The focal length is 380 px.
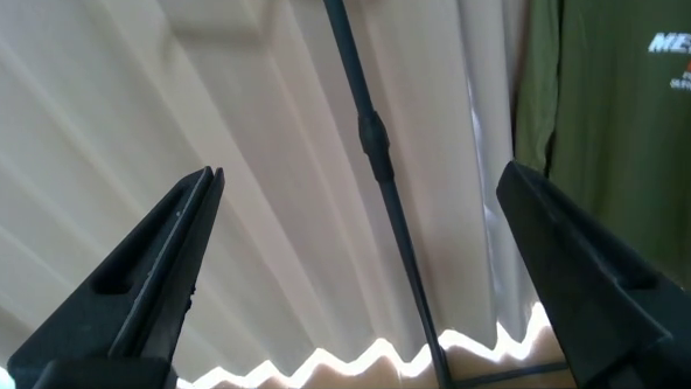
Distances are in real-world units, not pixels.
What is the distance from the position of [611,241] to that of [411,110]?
0.597 meters

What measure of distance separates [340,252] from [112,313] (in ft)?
2.761

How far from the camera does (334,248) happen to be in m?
0.907

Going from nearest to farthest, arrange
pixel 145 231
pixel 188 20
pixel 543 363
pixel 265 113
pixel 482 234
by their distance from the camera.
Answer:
pixel 145 231 < pixel 188 20 < pixel 265 113 < pixel 482 234 < pixel 543 363

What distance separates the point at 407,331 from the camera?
108.3 cm

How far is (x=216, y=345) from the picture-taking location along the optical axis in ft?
3.770

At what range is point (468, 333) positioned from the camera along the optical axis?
111.6cm

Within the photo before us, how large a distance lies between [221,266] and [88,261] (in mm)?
322

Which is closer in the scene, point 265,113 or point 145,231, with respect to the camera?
point 145,231

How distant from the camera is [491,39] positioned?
0.556m

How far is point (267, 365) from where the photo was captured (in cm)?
123.4

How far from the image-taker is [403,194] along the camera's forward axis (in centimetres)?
83.5

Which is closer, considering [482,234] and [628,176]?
[628,176]

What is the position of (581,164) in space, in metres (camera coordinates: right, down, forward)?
(0.379, -0.049, 0.629)

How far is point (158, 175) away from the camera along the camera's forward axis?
0.741m

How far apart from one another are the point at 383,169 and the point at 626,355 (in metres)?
0.411

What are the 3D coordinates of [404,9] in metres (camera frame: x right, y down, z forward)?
(0.087, -0.274, 0.573)

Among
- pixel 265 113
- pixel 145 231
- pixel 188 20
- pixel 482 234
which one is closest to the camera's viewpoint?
pixel 145 231

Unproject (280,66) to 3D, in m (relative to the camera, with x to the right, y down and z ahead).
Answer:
(-0.108, -0.213, 0.637)

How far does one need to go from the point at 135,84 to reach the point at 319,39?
328 mm

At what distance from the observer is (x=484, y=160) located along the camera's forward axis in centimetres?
70.5

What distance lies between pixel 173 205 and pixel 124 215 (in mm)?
790

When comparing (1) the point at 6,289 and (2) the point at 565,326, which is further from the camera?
(1) the point at 6,289
